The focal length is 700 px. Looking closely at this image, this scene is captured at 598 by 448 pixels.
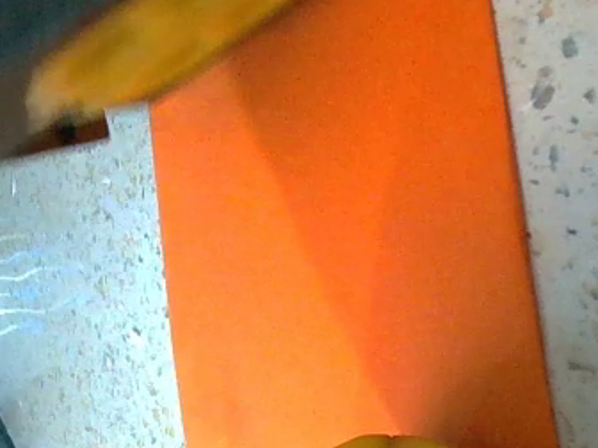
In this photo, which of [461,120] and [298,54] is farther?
[298,54]

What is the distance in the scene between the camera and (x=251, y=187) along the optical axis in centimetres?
12.5

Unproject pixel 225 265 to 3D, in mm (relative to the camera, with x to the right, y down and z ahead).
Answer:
(-14, 8, 136)

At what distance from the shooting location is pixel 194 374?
15.2 cm

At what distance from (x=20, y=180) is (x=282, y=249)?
0.224 m

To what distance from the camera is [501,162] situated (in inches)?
3.10

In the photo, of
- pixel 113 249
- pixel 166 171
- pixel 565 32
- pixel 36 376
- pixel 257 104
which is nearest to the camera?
pixel 565 32

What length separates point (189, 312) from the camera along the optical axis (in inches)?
5.95

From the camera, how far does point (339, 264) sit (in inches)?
4.12

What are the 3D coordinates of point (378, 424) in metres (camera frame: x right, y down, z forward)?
(0.012, 0.029, 0.101)

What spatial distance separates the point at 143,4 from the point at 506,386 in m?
0.057

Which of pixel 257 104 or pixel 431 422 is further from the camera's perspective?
pixel 257 104

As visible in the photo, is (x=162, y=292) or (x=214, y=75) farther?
(x=162, y=292)

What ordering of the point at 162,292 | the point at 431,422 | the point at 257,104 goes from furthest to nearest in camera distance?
the point at 162,292, the point at 257,104, the point at 431,422

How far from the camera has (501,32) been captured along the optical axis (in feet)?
0.257

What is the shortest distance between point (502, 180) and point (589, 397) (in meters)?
0.026

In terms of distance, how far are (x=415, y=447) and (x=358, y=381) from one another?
20 millimetres

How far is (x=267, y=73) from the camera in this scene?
0.381 feet

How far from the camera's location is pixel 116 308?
0.212m

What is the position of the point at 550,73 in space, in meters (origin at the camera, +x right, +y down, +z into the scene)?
(0.027, -0.016, 0.073)

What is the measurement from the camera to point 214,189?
0.449ft

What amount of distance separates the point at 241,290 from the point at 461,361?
5.6 centimetres
